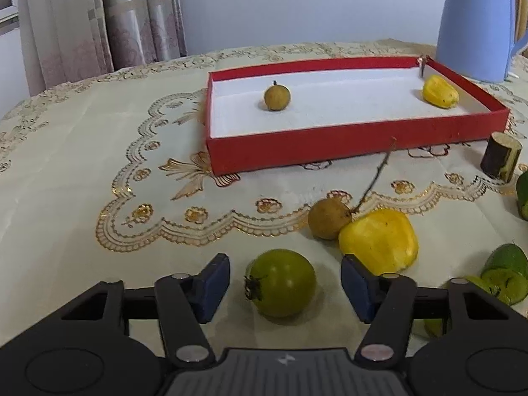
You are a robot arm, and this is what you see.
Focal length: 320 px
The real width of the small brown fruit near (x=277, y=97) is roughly 0.029 m.
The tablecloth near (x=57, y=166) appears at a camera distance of 0.282 m.
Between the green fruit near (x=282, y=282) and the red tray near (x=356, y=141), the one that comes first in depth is the green fruit.
